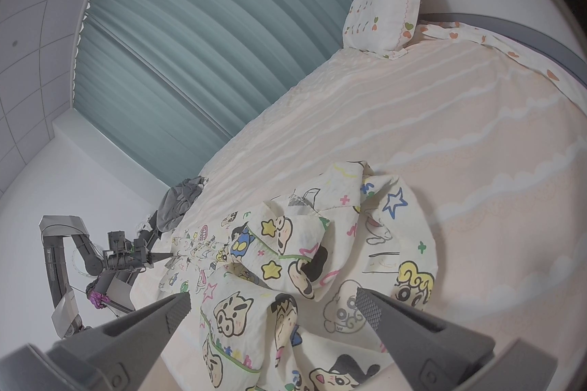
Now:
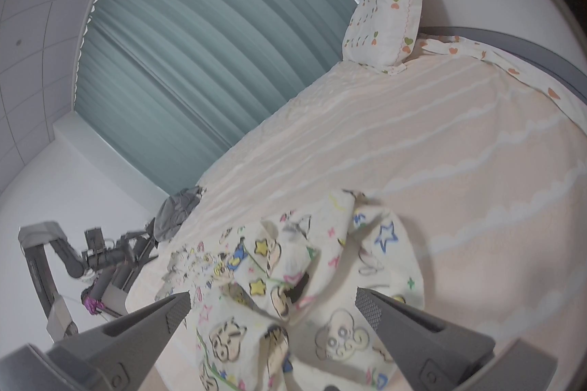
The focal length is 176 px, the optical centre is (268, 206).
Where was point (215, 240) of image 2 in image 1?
[219, 223]
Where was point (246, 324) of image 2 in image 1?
[252, 295]
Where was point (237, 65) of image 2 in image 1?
[237, 55]
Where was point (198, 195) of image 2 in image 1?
[201, 185]
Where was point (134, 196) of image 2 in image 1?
[136, 189]
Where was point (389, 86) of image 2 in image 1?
[391, 70]
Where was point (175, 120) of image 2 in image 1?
[175, 112]
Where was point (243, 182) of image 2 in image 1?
[246, 168]
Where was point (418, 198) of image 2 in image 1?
[423, 169]
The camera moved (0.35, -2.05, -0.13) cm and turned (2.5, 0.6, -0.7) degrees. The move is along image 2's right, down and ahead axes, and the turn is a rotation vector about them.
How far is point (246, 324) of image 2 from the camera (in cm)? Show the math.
Match in image 1: (252, 295)
Lens distortion: too large to triangulate
Depth by eye ≈ 13.0 cm
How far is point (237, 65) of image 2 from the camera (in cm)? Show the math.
Match in image 1: (237, 55)
Lens distortion: too large to triangulate
Depth by eye ≈ 121.6 cm
